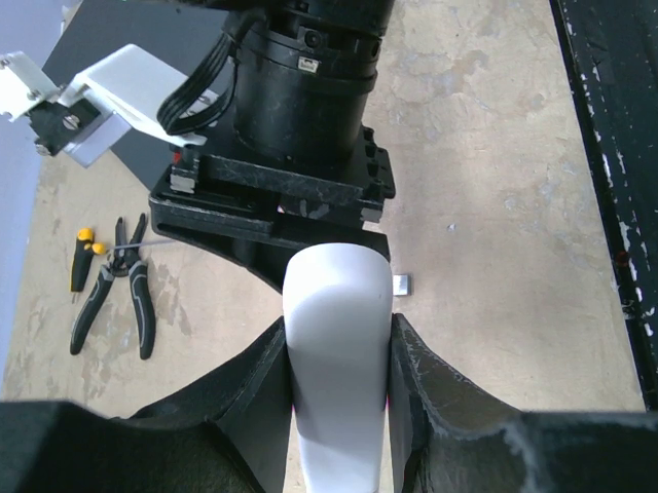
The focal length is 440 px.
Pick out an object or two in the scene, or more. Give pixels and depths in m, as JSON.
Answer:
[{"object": "white plastic stapler", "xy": [337, 298], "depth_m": 0.108}]

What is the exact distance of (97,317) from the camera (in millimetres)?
520

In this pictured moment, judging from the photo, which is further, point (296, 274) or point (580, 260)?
point (580, 260)

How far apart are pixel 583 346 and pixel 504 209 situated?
0.340ft

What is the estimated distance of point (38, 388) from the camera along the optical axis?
54.8cm

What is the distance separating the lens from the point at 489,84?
329 mm

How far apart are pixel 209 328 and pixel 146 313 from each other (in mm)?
84

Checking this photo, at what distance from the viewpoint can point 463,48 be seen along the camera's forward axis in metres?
0.349

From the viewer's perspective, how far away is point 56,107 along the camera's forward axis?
0.189 m

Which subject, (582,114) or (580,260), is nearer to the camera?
(580,260)

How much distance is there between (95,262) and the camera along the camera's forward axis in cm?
54.9

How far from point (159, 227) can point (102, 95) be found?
6.1 centimetres

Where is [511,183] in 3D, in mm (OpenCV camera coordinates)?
(129, -45, 301)

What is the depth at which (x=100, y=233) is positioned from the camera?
0.558 metres

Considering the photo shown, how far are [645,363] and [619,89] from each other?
0.573 ft

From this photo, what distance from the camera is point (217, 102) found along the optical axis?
0.627ft

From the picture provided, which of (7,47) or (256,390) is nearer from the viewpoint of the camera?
(256,390)

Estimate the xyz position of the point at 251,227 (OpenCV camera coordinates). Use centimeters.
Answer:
(-3.1, -0.8, 18.1)
